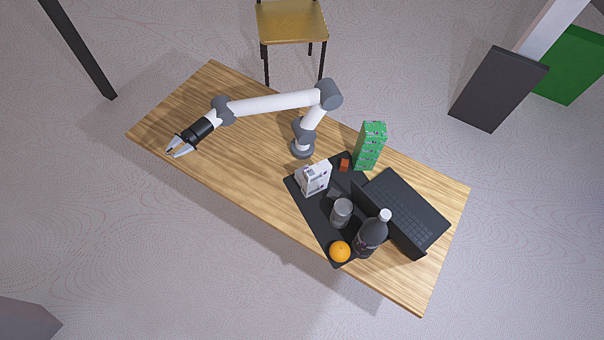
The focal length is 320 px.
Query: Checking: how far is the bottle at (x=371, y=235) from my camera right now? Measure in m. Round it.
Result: 0.9
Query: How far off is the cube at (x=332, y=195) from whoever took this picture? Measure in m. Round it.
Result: 1.1
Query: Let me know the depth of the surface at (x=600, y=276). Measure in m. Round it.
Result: 1.8
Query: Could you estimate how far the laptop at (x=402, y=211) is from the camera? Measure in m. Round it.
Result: 1.2
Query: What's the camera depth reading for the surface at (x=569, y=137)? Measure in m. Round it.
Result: 2.3
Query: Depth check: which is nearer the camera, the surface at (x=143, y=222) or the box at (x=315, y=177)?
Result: box at (x=315, y=177)
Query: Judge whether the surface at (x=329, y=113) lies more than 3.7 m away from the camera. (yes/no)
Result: No
